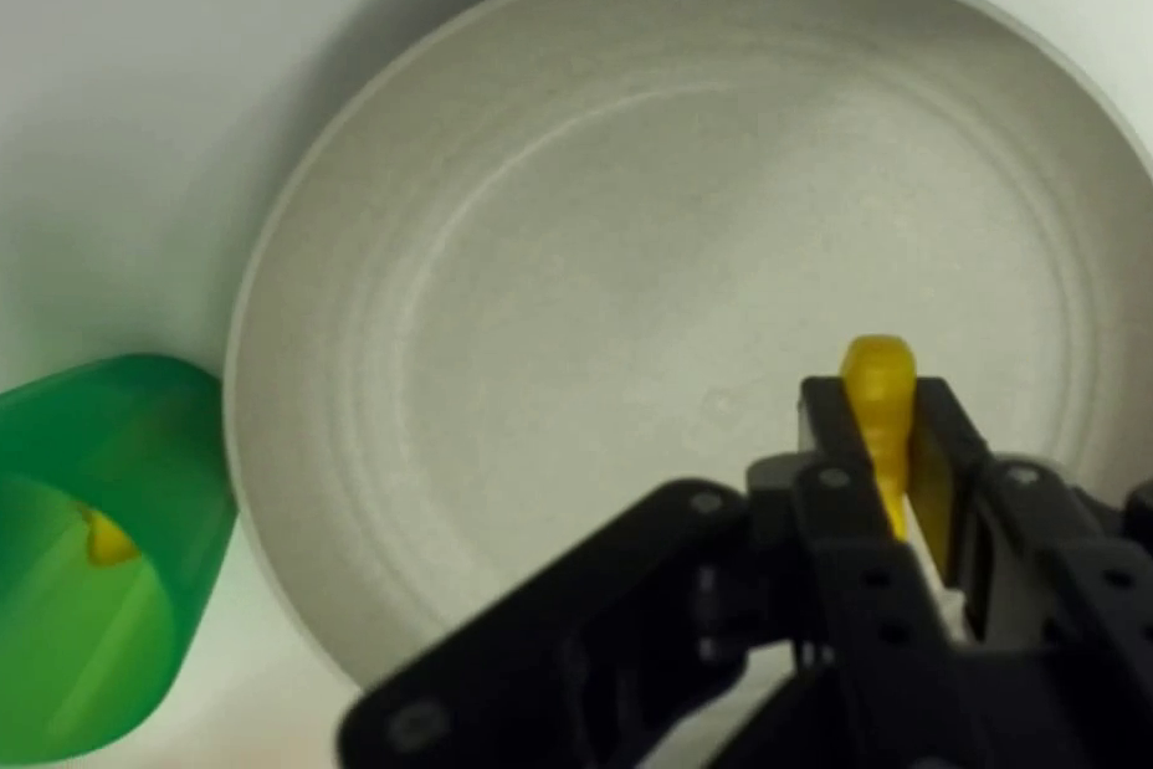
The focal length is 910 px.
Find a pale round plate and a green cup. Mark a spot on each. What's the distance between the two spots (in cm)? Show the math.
Pale round plate: at (733, 155), depth ≈ 23.5 cm
Green cup: at (49, 627), depth ≈ 22.4 cm
Gap across the image ≈ 20.6 cm
Depth gap = 23.5 − 22.4 = 1.1 cm
Distance = √(gap across the image² + depth gap²) = √(20.6² + 1.1²) = 20.6 cm
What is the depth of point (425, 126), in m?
0.21
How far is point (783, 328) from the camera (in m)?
0.26
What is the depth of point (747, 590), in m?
0.12
